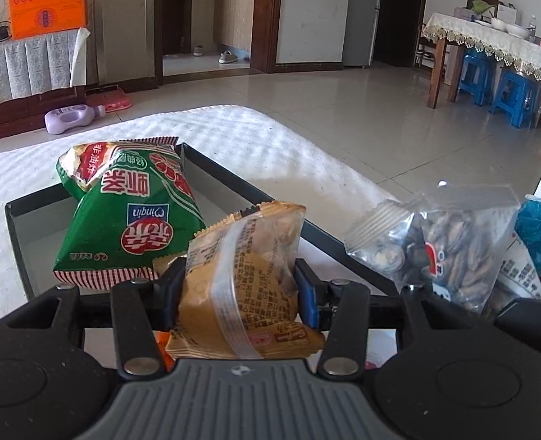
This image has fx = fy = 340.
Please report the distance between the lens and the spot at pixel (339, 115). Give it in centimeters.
195.2 centimeters or so.
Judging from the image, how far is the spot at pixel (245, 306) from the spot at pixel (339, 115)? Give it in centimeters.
I get 200.6 centimeters.
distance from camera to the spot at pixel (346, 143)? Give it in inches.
Maybe 64.4 inches.
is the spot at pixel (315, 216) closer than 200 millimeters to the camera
no
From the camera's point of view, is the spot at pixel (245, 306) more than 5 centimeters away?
yes
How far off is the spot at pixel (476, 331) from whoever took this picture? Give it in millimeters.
The depth is 70 millimeters.
